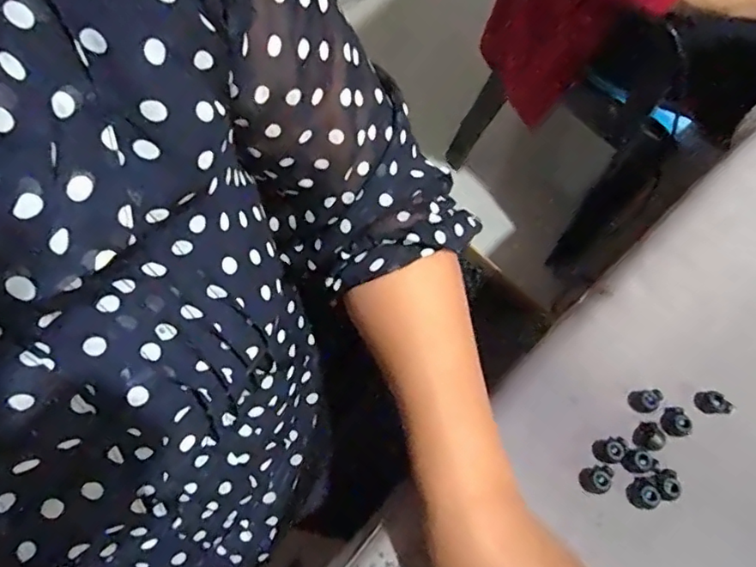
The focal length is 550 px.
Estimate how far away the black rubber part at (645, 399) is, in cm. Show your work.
Edge pixels: (626, 400), (663, 399)
Physical size ≈ 2.5 cm
Size in pixels = √((663 - 626)² + (400 - 399)²) = 37 px
Depth = focal length × physical size / size in pixels = 550 × 2.5 / 37 = 37.2 cm
